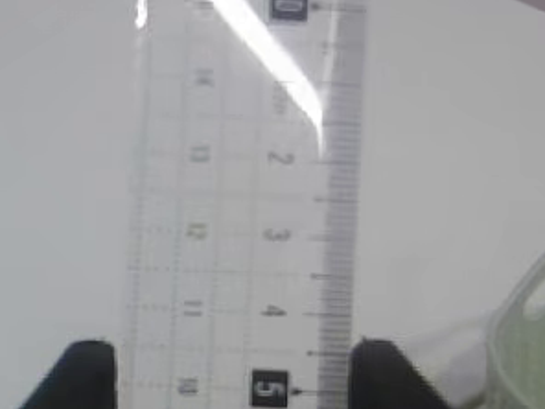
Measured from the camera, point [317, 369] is 0.120 meters away.
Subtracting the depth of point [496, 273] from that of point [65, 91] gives 0.163 meters.
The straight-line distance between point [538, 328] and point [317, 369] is 0.209 meters.
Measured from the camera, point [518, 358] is 0.303 meters away.
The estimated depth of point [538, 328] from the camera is 0.311 meters.
